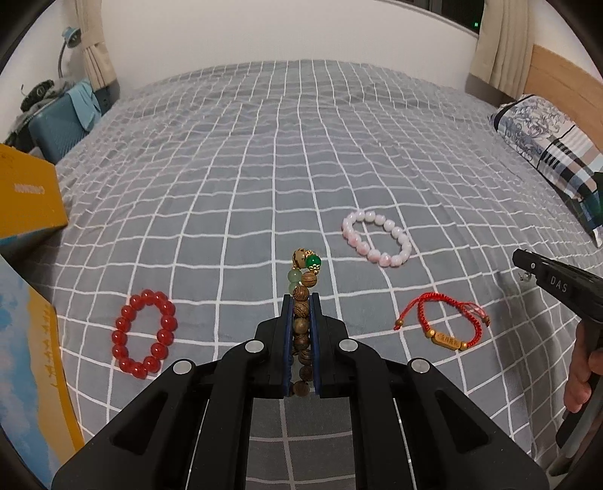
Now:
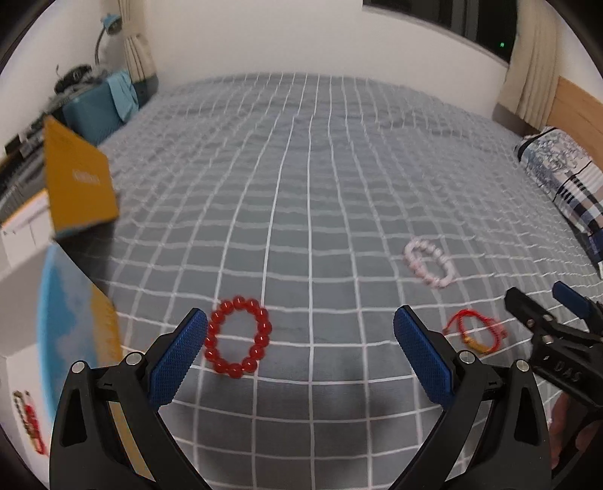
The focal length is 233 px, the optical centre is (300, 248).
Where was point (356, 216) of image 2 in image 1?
[288, 192]
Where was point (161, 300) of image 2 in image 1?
[87, 300]
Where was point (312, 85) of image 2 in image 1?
[269, 71]
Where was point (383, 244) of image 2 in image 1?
[318, 220]
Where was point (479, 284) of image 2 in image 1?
[450, 259]
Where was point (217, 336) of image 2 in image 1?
[127, 334]
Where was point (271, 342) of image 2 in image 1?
[176, 340]
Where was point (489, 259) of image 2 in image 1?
[462, 228]
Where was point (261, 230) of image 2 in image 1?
[179, 217]
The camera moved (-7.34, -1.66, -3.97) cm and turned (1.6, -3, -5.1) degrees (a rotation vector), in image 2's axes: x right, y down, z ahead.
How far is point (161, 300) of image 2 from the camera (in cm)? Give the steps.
Same point in image 1: (87, 300)
Lens distortion: too large to triangulate
Depth ≈ 21.6 cm
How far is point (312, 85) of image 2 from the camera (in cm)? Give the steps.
Same point in image 1: (269, 71)
Lens distortion: too large to triangulate
Depth ≈ 73.3 cm
